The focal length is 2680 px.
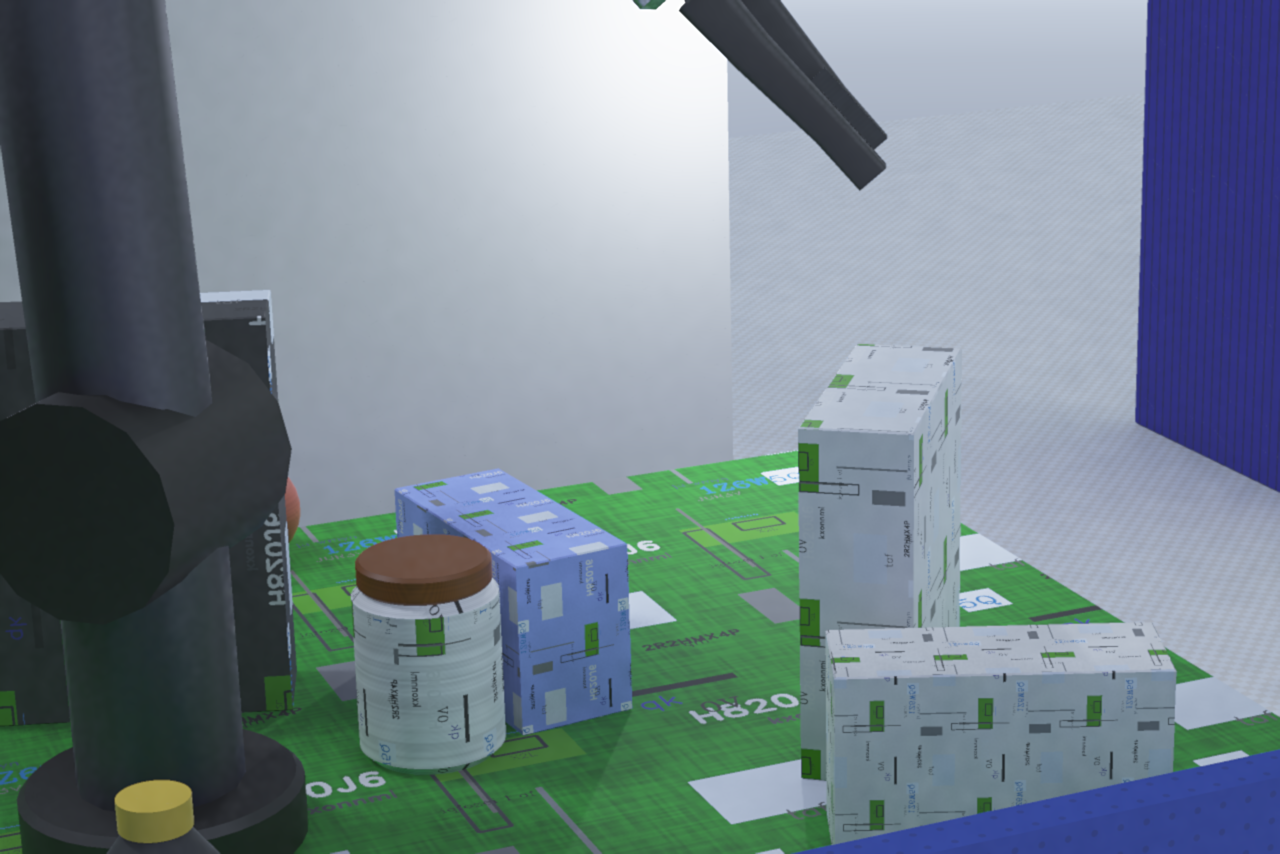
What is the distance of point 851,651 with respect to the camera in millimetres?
1281

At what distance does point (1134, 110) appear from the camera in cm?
666.4

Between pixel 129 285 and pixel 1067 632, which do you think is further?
pixel 1067 632

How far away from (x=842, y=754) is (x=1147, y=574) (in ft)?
7.754

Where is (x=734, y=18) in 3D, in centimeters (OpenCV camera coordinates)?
(3.6, -15.7, 103.1)

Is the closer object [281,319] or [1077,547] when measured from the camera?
[281,319]

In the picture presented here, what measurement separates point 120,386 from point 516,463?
0.845m

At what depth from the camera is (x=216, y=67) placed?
187.7cm

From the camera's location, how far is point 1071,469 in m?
3.982

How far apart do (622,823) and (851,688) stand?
154mm

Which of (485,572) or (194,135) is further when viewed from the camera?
(194,135)

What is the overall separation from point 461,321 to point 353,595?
2.061 feet

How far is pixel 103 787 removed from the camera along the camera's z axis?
1.278 metres

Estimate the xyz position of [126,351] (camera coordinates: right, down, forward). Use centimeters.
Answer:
(-23.2, -3.4, 121.2)

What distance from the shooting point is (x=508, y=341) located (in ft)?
6.620

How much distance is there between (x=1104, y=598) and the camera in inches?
136.74

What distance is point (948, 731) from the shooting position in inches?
49.53
